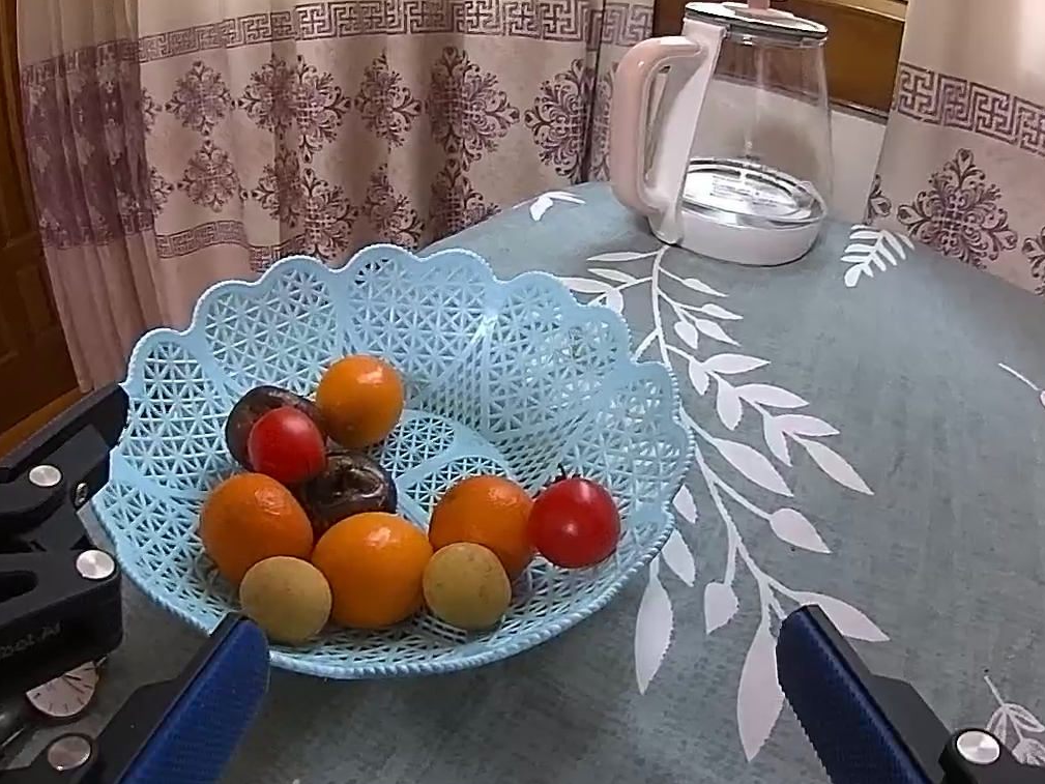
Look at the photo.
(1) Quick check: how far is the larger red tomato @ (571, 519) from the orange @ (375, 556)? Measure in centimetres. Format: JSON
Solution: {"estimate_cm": 6.2}
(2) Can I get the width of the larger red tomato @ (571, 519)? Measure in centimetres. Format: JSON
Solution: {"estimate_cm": 2.9}
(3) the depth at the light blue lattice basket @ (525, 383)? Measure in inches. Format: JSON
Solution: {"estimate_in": 11.5}
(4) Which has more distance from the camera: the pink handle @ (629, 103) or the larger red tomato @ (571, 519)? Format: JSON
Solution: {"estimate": "pink handle"}
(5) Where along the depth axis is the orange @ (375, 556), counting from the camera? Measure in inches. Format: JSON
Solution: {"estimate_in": 7.3}
